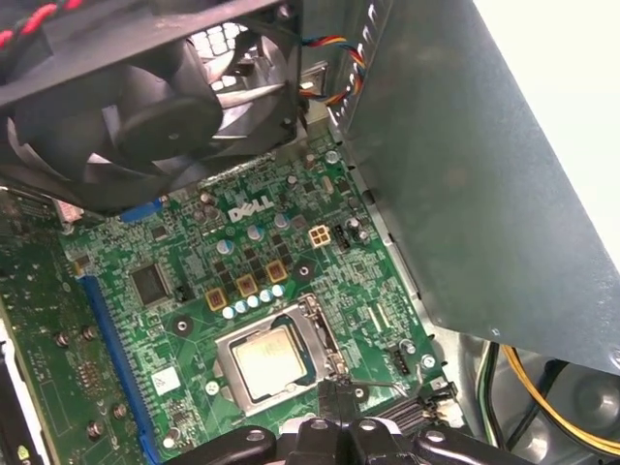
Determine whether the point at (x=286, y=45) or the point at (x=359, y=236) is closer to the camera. the point at (x=286, y=45)
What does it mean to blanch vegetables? Boil briefly, then chill in ice water
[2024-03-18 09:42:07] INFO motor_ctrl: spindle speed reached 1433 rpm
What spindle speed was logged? 1433 rpm
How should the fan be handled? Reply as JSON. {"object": "fan", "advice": "hold it by the frame, and avoid pushing on the blades or pulling the wires"}
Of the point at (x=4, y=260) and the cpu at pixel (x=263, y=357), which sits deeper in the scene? the cpu at pixel (x=263, y=357)
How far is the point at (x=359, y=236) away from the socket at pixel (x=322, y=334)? about 59 mm
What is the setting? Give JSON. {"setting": "inside an open computer case"}
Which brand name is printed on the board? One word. Dell
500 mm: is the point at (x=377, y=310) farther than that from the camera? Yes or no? no
